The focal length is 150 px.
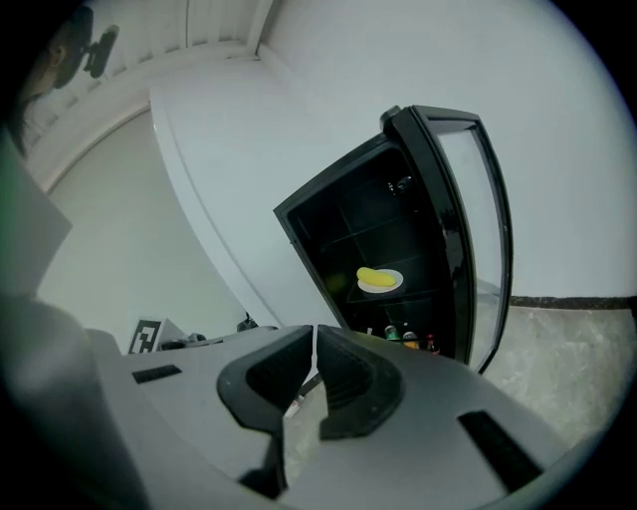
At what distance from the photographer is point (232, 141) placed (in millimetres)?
711

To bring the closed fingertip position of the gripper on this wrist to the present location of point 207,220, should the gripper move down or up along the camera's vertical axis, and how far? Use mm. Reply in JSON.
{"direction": "up", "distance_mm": 225}

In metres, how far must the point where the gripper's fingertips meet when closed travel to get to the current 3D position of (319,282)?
0.369

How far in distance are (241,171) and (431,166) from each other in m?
0.896

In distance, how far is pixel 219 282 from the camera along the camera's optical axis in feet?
2.806

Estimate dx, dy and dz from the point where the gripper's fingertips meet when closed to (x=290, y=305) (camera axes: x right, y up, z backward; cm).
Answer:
(-16.3, -24.7, -73.0)

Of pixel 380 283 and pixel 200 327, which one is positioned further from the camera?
pixel 200 327

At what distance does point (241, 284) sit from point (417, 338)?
34.16 inches

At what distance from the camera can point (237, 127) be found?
719 millimetres

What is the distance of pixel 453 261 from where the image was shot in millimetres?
222

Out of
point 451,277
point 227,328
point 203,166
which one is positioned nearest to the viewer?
point 451,277

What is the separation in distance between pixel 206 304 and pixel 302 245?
2.783 ft

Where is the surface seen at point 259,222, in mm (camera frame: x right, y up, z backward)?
(-329, 169, -779)

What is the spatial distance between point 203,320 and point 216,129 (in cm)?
122.2

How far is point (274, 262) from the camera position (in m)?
0.808

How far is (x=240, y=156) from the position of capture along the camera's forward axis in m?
0.734

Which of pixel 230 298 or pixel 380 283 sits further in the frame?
pixel 230 298

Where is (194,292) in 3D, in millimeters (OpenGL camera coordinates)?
(-796, -247, -781)

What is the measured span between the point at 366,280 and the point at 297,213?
0.329 m

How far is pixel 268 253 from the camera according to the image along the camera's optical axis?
0.796m

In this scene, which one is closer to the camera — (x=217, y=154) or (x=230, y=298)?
(x=217, y=154)

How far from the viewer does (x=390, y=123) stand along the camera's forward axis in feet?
0.615

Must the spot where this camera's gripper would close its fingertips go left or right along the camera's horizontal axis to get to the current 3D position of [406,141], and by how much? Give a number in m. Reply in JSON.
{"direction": "right", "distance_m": 0.145}

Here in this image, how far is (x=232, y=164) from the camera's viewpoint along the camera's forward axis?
71.7 centimetres

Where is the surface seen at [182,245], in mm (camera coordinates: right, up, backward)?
(-860, 50, -752)

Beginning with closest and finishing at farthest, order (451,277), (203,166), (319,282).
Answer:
(451,277), (319,282), (203,166)

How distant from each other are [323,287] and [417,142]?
0.429 metres
